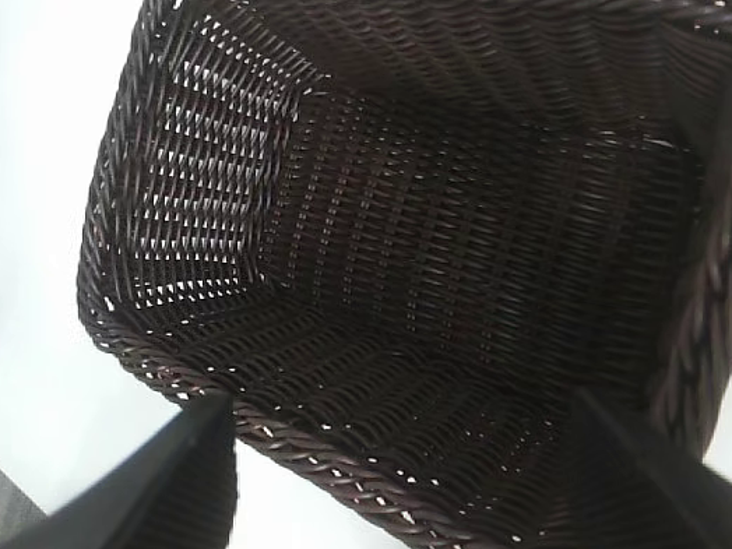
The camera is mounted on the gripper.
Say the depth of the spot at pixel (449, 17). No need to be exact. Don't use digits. twenty-six centimetres
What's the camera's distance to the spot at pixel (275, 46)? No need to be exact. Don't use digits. thirty-seven centimetres
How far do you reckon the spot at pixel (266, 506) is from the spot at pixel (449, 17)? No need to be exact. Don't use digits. twenty-eight centimetres
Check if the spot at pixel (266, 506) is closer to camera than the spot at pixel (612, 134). no
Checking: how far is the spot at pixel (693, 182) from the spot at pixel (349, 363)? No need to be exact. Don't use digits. seventeen centimetres
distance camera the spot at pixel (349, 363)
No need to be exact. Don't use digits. thirty-three centimetres
